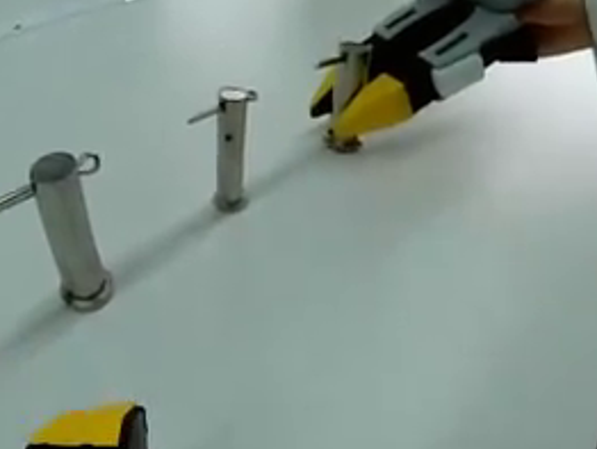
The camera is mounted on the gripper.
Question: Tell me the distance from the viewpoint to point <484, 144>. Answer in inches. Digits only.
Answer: 13.1

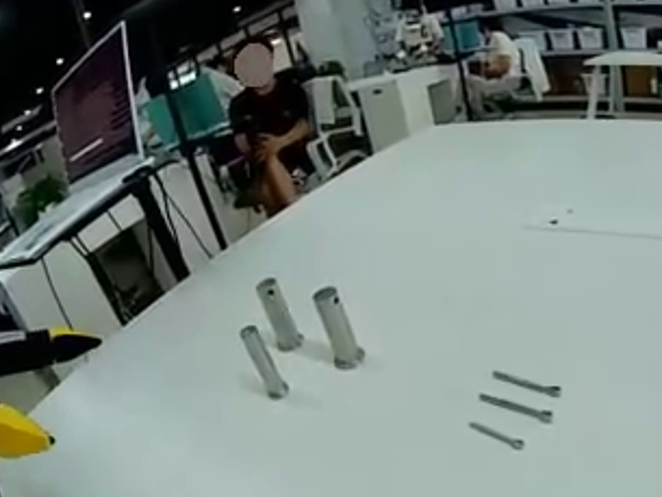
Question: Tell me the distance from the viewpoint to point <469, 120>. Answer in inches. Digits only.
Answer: 158.1

